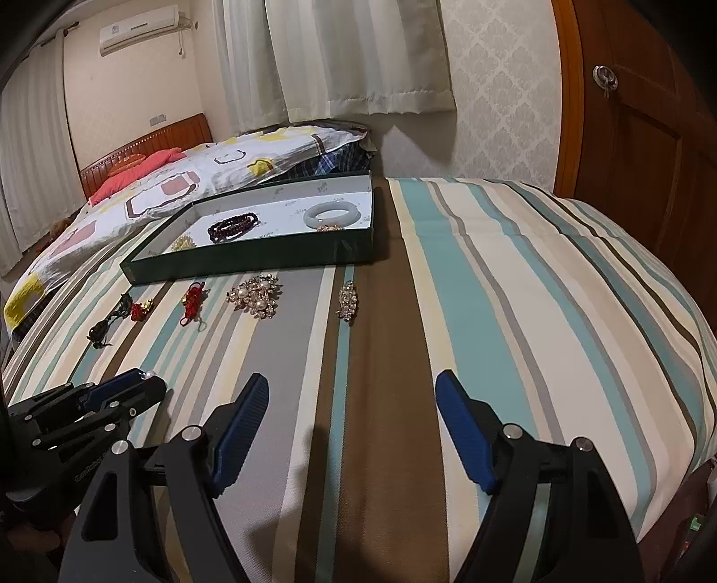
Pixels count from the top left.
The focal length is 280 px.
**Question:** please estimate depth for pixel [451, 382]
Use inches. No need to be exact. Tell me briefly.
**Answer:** Relative to the camera, pixel [451, 382] sits at a depth of 4 inches.

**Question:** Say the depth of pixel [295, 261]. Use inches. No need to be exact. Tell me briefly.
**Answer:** Along the camera's viewing axis, pixel [295, 261] is 10 inches out.

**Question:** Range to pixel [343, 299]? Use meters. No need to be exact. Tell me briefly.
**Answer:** Measured from the camera, pixel [343, 299] is 0.21 meters away.

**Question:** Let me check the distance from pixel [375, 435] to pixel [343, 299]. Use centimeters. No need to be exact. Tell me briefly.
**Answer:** Measured point to point, pixel [375, 435] and pixel [343, 299] are 11 centimeters apart.

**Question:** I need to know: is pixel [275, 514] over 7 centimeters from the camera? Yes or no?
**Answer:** yes

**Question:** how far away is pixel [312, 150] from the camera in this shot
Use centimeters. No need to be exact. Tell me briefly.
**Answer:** The distance between the lens and pixel [312, 150] is 84 centimeters.

